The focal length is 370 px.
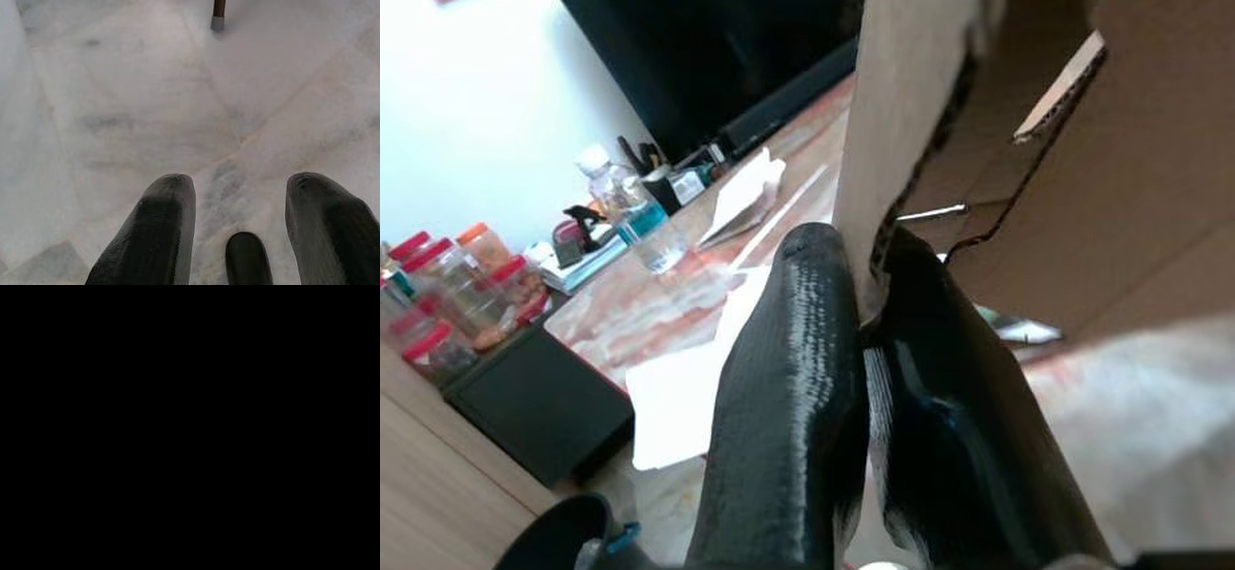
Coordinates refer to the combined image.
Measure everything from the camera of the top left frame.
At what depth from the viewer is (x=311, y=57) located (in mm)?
665

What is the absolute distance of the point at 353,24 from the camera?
26.04 inches

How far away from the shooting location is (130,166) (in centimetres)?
69.6

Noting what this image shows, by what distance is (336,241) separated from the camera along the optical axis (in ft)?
0.207

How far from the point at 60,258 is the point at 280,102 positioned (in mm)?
499

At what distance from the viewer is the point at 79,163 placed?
72.3cm

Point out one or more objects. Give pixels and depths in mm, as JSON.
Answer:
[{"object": "marble floor", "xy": [103, 105], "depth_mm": 735}]

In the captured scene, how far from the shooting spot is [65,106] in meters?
0.756

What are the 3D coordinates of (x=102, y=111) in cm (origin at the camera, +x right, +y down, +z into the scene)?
(-16.7, -6.0, 73.3)

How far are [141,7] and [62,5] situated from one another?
0.177 meters

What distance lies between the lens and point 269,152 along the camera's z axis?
2.111 feet

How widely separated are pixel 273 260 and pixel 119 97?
0.416m

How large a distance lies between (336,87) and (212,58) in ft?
0.762

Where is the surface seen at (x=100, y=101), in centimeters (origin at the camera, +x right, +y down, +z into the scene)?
(-17.4, -7.9, 73.9)

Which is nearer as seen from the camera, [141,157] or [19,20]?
[141,157]

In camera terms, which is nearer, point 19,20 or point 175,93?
point 175,93

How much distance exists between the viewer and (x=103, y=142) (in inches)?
28.32

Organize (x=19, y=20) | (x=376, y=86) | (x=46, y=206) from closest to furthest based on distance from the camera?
1. (x=376, y=86)
2. (x=46, y=206)
3. (x=19, y=20)
